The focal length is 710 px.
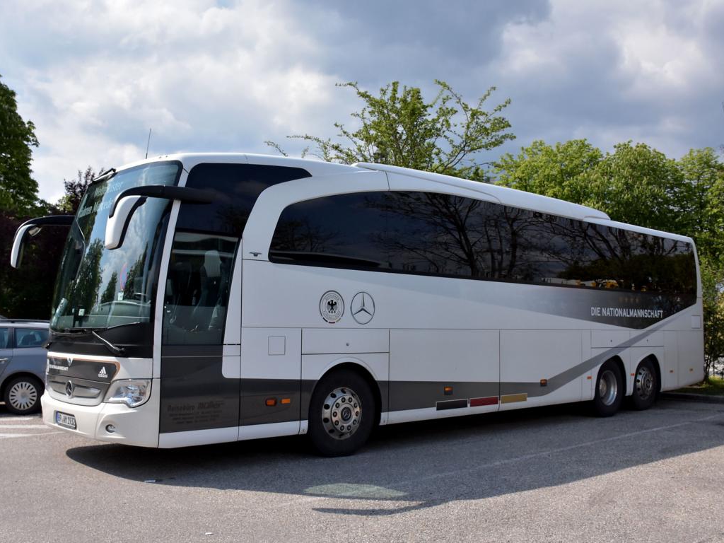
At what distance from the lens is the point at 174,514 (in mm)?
6080

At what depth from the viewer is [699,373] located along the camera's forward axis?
16026 millimetres

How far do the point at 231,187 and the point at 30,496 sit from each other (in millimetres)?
3720

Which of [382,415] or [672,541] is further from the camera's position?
[382,415]

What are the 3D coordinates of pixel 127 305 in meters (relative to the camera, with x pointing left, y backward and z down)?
(2.46, -7.48, 0.36)

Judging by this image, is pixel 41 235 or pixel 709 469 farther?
pixel 41 235

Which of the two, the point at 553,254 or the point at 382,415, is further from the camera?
the point at 553,254

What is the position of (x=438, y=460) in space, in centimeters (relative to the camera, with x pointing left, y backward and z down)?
(-93, -870, 230)

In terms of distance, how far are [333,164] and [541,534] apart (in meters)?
5.21

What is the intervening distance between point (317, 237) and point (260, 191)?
913 mm

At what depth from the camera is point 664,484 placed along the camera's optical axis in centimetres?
740

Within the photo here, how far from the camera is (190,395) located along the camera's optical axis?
746 centimetres

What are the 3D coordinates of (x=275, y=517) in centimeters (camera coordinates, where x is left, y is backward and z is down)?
(73, -604, 208)

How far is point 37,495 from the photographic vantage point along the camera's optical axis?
6.64m

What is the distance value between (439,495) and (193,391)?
2.73 meters

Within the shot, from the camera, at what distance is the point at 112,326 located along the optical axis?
24.6 feet

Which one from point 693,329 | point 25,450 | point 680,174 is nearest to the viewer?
point 25,450

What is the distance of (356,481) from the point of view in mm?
7453

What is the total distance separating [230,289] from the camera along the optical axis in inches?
309

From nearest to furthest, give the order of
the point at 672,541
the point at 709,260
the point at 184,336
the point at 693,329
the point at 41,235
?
the point at 672,541, the point at 184,336, the point at 693,329, the point at 709,260, the point at 41,235

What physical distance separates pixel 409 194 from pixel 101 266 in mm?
4206

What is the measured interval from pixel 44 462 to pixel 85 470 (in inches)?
29.6

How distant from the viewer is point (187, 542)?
530cm
